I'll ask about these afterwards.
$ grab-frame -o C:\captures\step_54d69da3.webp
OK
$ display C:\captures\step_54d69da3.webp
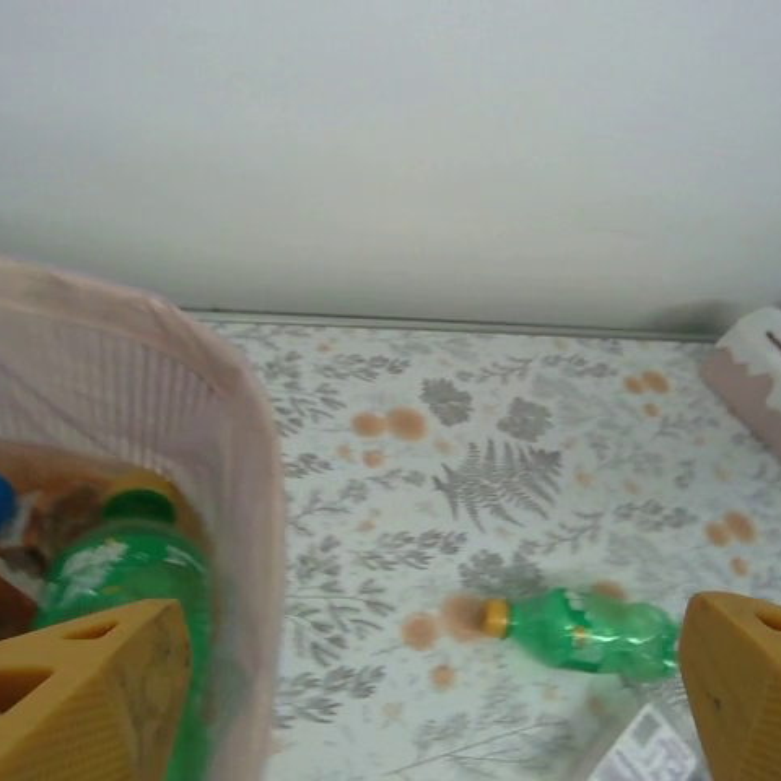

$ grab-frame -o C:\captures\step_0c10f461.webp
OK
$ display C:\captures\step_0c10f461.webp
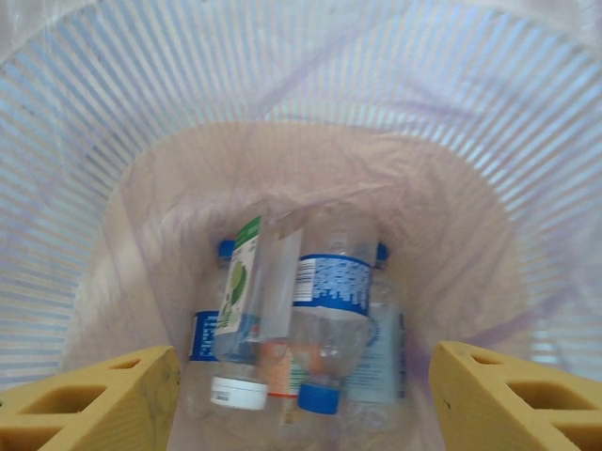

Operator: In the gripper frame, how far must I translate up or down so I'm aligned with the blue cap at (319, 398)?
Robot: down 15.3 cm
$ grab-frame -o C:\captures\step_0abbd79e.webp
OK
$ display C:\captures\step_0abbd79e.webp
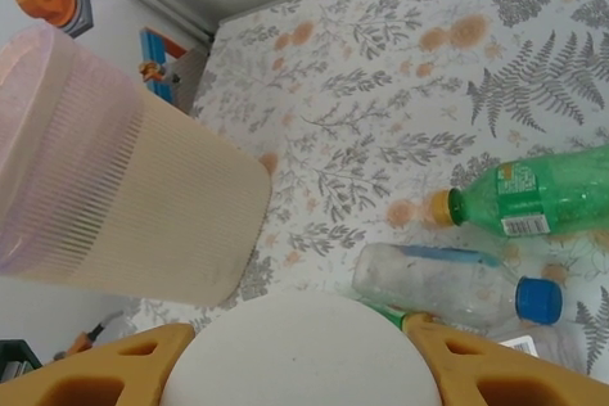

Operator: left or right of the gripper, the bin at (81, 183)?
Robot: left
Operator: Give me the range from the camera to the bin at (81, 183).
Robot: 44.7 cm
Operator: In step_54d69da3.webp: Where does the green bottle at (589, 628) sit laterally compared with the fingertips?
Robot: right 12.5 cm
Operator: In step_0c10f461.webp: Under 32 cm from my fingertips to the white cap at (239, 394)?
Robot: yep
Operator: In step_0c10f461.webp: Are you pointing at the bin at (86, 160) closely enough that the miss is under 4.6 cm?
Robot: nope
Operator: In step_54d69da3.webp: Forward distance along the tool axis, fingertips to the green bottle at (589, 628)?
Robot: 29.9 cm
